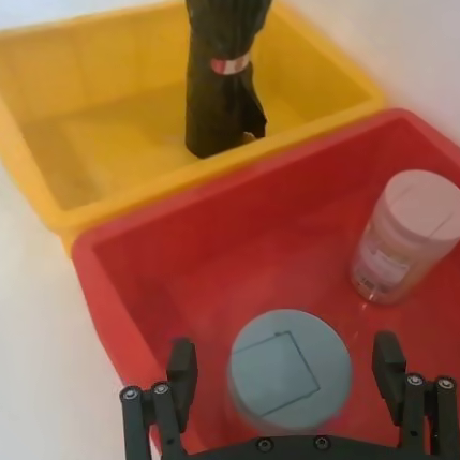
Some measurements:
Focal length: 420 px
Exceeds 3 cm in width: the pink-lidded jar at 421,217? -> yep
Which is nearer to the camera, would you say: the yellow bin at 78,97 or the pink-lidded jar at 421,217? -> pink-lidded jar
